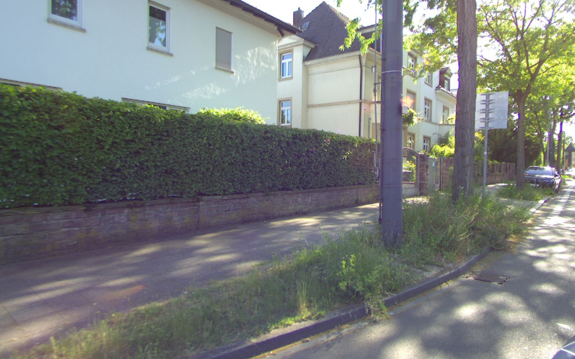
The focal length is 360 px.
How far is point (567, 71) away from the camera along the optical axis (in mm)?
21410

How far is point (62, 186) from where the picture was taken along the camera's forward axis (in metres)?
4.92

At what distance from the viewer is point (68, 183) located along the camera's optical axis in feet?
16.4

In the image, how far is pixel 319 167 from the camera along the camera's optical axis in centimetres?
961

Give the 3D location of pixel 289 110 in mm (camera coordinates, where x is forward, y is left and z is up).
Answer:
(27442, -136, 5084)

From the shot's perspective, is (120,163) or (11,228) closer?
(11,228)

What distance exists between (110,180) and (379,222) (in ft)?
14.7

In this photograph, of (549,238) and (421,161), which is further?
(421,161)

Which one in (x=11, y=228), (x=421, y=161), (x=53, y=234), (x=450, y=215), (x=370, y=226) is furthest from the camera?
(x=421, y=161)

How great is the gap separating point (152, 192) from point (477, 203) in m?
6.97

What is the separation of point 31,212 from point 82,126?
127cm

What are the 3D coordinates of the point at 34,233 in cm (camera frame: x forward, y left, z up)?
(472, 333, -69)

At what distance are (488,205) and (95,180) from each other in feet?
26.6

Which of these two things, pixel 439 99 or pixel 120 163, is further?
pixel 439 99

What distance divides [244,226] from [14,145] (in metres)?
4.09

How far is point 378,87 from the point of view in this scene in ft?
21.0

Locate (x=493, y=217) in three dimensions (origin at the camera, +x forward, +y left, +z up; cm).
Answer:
(766, -431, -77)

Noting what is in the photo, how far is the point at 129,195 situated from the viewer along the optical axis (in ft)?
19.3

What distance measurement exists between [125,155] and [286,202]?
417 cm

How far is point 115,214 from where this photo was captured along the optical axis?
5.58m

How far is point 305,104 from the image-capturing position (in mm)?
24687

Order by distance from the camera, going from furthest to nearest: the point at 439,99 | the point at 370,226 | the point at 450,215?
the point at 439,99
the point at 370,226
the point at 450,215

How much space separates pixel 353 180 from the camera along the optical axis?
1125 cm
